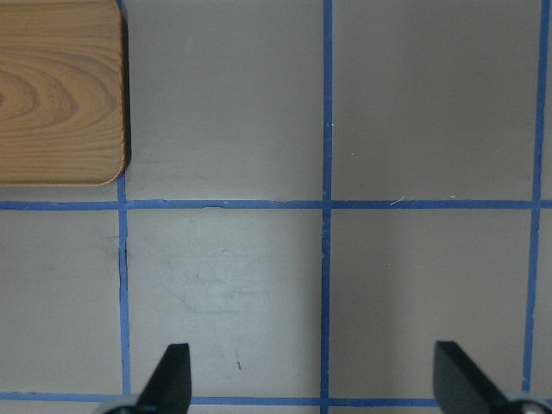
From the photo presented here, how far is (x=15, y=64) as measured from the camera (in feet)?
1.506

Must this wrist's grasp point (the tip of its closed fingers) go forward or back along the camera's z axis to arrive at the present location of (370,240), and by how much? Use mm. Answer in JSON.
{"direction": "forward", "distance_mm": 306}

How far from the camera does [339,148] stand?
460mm

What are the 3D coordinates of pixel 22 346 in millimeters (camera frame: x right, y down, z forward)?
(-315, 172, 486)

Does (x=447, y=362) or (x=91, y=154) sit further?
(x=91, y=154)

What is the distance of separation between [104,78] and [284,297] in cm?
32.9

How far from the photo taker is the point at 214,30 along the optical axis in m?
0.454

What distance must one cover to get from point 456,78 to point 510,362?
1.114ft

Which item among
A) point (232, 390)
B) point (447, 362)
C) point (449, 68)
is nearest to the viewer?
point (447, 362)

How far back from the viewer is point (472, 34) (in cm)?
44.7

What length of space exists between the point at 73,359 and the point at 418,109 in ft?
1.666

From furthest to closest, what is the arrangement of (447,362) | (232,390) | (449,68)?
(232,390), (449,68), (447,362)

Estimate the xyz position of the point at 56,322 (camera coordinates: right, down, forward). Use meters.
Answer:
(-0.271, 0.141, 0.483)

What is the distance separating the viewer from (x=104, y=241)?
1.557 feet

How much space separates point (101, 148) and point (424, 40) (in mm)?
389

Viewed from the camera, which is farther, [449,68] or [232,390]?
[232,390]

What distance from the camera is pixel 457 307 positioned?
470 millimetres

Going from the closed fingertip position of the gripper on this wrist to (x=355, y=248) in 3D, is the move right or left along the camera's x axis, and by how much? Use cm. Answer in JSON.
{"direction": "right", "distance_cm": 7.7}

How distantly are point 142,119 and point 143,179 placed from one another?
70 mm

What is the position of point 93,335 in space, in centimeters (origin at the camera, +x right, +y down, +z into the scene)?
(-22.6, 15.7, 48.3)

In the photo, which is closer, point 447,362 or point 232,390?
point 447,362

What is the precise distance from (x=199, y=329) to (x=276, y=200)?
180 millimetres

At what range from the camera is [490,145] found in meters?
0.455

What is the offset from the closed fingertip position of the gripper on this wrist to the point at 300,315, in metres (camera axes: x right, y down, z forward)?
(0.013, 0.071, 0.315)

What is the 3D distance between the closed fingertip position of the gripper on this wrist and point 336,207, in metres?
0.315

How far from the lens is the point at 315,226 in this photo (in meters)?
0.467

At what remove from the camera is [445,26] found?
0.447m
